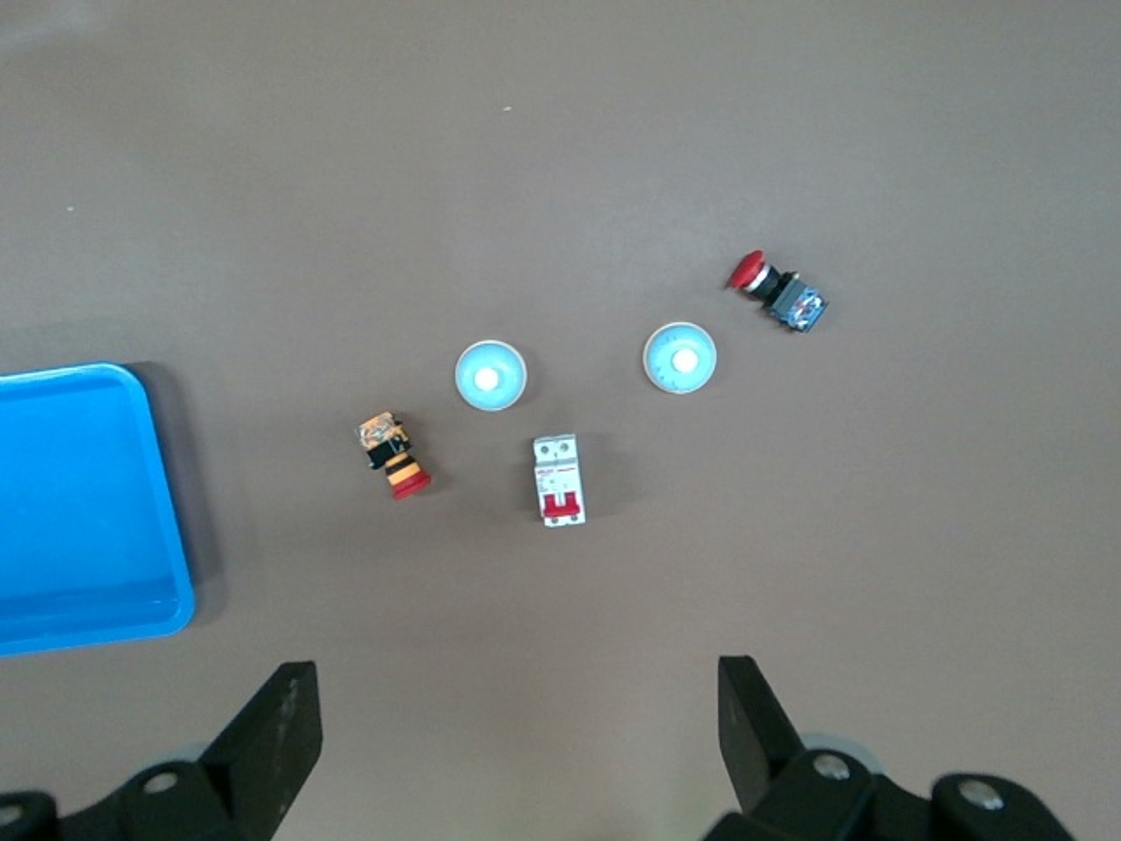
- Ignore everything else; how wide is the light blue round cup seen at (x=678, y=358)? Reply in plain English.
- Best guess: 2.4 inches.
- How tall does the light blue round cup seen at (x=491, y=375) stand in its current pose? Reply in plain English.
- I'd say 1.5 inches.
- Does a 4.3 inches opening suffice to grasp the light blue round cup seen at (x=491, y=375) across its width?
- Yes.
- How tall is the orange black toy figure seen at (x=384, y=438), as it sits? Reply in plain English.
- It stands 1.3 inches high.
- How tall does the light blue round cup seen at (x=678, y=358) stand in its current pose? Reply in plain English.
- It's 1.4 inches tall.
